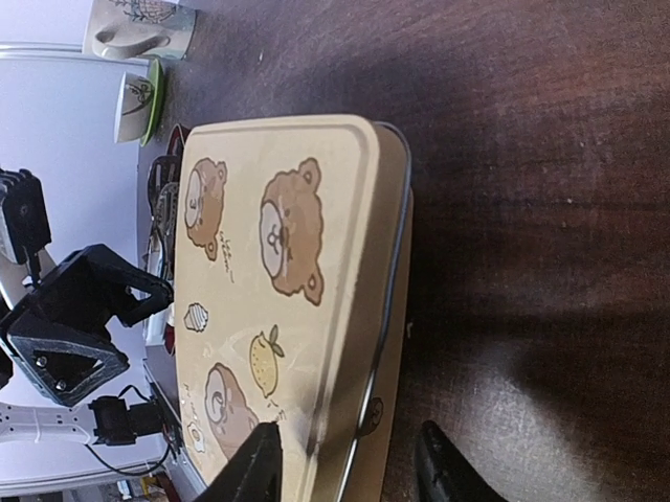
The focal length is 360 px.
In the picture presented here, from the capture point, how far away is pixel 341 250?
8.4cm

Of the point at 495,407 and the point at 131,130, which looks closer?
the point at 495,407

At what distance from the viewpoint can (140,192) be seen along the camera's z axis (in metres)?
0.63

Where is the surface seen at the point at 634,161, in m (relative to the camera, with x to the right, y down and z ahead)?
(0.079, -0.023, 0.070)

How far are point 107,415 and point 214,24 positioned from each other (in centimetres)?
60.9

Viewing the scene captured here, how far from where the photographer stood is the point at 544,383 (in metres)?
0.09

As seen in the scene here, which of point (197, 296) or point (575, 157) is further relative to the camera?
point (197, 296)

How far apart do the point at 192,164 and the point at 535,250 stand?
140 millimetres

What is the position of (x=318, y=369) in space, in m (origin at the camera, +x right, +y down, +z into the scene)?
(-0.006, 0.032, 0.090)

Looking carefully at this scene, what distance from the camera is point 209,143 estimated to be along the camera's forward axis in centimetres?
13.4

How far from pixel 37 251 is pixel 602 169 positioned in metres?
0.28

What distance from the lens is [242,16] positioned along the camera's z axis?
25.3cm

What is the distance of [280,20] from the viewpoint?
8.00 inches

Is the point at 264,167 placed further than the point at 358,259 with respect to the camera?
Yes

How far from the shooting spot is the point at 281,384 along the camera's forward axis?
0.10 metres

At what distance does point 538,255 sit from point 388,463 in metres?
0.12

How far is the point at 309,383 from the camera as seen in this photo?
93 millimetres

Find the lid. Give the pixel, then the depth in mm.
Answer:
[273,261], 104 mm
